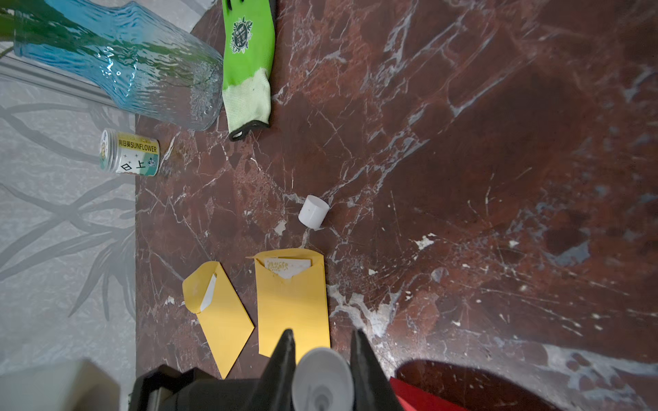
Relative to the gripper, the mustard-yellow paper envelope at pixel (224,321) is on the left.
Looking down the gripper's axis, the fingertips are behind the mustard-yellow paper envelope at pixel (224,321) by 164 mm.
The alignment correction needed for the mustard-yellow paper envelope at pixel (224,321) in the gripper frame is 139 mm left and 197 mm down.
